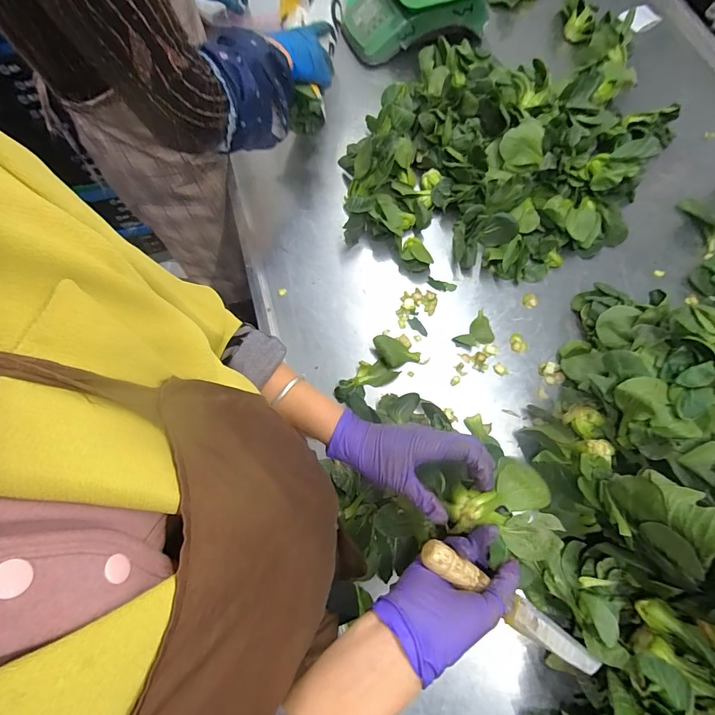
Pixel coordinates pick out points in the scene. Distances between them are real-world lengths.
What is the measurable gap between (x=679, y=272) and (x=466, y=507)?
25.29 inches

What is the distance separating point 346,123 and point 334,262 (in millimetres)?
341

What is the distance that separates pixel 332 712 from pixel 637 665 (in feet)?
1.095

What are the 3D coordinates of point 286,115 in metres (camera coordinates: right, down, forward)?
(-0.105, -0.355, 0.572)

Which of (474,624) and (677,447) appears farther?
(677,447)

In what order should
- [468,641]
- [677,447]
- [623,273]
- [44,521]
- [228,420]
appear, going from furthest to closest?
[623,273]
[677,447]
[468,641]
[228,420]
[44,521]

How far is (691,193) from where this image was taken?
73.9 centimetres

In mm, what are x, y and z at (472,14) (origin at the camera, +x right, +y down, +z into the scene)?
(236, -701, 795)

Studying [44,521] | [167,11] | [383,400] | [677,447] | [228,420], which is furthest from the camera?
[383,400]

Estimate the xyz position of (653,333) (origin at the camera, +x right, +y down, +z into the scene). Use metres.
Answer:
(0.391, -0.032, 0.514)

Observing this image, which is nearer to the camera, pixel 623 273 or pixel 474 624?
pixel 474 624

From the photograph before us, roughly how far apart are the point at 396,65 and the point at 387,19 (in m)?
0.080

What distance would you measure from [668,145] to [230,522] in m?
1.053

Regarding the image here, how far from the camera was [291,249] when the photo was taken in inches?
27.61

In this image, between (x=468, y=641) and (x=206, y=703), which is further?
(x=468, y=641)

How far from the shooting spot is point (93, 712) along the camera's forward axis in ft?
0.450

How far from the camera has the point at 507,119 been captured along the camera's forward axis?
26.75 inches

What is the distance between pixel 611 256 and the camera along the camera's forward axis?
70.0 cm

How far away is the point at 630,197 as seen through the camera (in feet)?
2.378

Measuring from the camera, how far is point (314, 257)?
695 mm

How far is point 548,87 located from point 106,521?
0.934m

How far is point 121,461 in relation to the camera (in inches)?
6.69

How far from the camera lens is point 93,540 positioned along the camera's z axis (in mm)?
164
